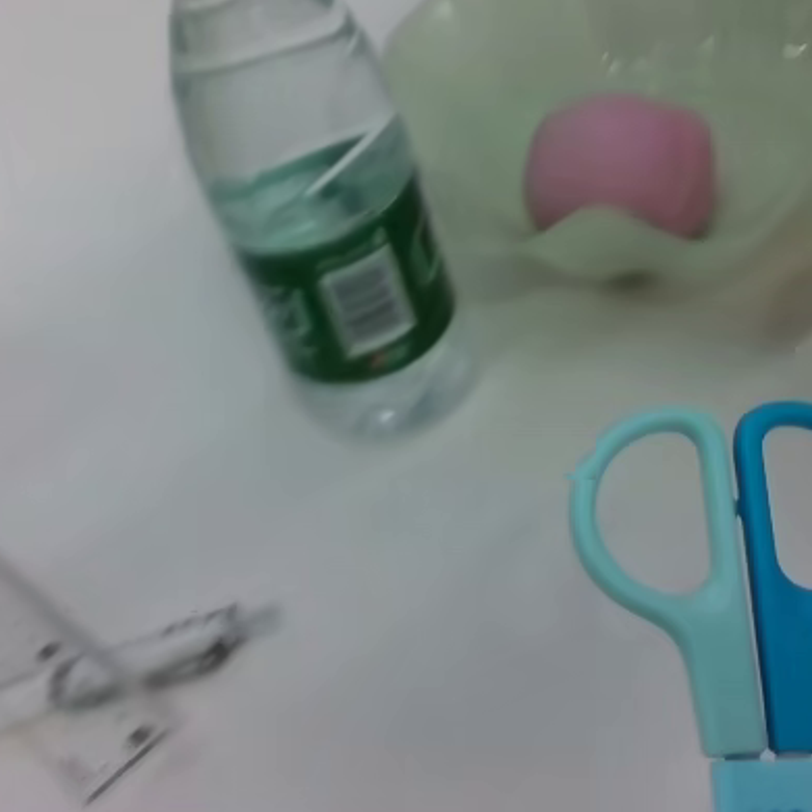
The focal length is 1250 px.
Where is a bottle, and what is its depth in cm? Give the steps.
Position in the image: (293, 136)
Edge pixels: (197, 175), (388, 98)
Span in pixels = √((388 − 197)² + (175 − 98)²) = 206 px
Real span ≈ 5.6 cm
Distance = focal length × real span ÷ span in pixels = 1250 × 5.6 ÷ 206 = 34.0 cm
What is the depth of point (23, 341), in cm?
48.5
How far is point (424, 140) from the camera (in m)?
0.45
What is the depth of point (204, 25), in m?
0.32
